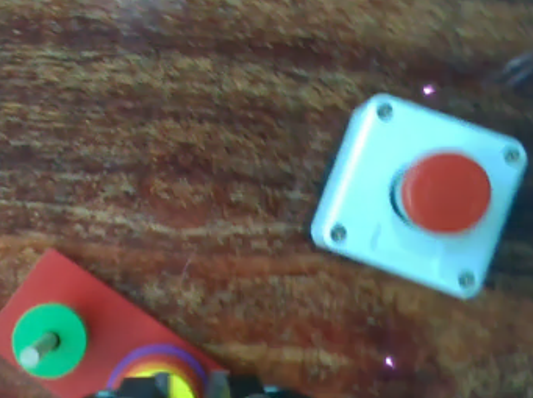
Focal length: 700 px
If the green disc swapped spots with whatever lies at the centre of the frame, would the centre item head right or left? left
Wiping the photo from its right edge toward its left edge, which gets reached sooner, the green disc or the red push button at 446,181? the red push button
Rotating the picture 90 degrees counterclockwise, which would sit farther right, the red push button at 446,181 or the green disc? the green disc
